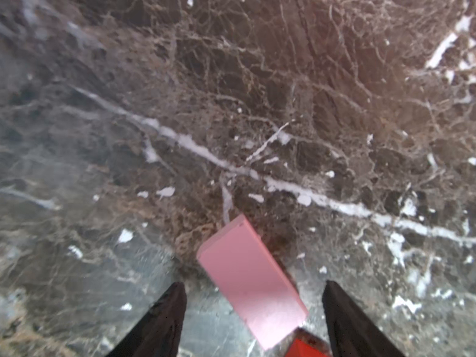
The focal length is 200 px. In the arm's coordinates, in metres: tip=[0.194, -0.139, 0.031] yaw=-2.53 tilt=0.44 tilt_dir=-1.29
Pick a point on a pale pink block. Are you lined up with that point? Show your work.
Pale pink block: at (243, 268)
Spot straight below the gripper: (251, 285)
Offset right in the image ~ -0.004 m
Offset up in the image ~ 0.009 m
Image right, in the arm's axes = (cos(yaw), sin(yaw)) = (cos(-2.53), sin(-2.53)) = (-0.819, -0.574)
Image up, in the arm's axes = (-sin(yaw), cos(yaw)) = (0.574, -0.819)
Move = offset right * image right + offset up * image up = -0.004 * (-0.819, -0.574) + 0.009 * (0.574, -0.819) = (0.008, -0.005) m
Target = tip + move = (0.194, -0.139) + (0.008, -0.005) = (0.202, -0.144) m
Distance to move = sqrt(0.008**2 + (-0.005)**2) = 0.009 m
Lined up (within 0.02 m)? 0.009 < 0.02, so yes
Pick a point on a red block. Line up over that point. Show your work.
Red block: at (307, 353)
Spot straight below the gripper: (251, 285)
Offset right in the image ~ 0.033 m
Offset up in the image ~ -0.045 m
Image right, in the arm's axes = (cos(yaw), sin(yaw)) = (cos(-2.53), sin(-2.53)) = (-0.819, -0.574)
Image up, in the arm's axes = (-sin(yaw), cos(yaw)) = (0.574, -0.819)
Move = offset right * image right + offset up * image up = 0.033 * (-0.819, -0.574) + (-0.045) * (0.574, -0.819) = (-0.053, 0.018) m
Target = tip + move = (0.194, -0.139) + (-0.053, 0.018) = (0.141, -0.121) m
Distance to move = sqrt((-0.053)**2 + 0.018**2) = 0.056 m
Lined up to begin with (within 0.02 m)? 0.056 >= 0.02, so no
